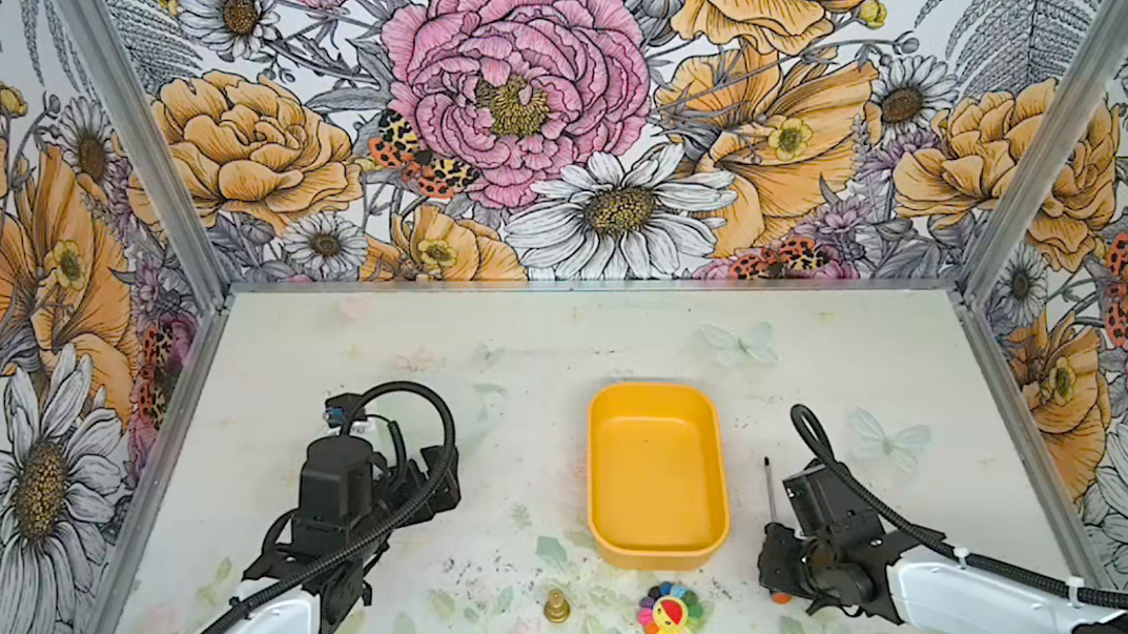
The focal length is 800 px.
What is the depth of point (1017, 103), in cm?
104.6
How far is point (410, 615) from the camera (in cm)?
90.7
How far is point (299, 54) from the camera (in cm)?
98.7
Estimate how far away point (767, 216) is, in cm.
118.2
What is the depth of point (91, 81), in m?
0.96
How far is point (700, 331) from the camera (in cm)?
118.5
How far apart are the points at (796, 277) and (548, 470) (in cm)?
54.8
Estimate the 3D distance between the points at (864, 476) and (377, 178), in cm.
77.4
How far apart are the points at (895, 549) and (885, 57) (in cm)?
64.2
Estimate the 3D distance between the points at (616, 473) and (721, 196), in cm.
43.6
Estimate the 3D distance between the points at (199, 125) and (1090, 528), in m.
1.27
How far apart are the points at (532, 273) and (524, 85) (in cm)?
33.0
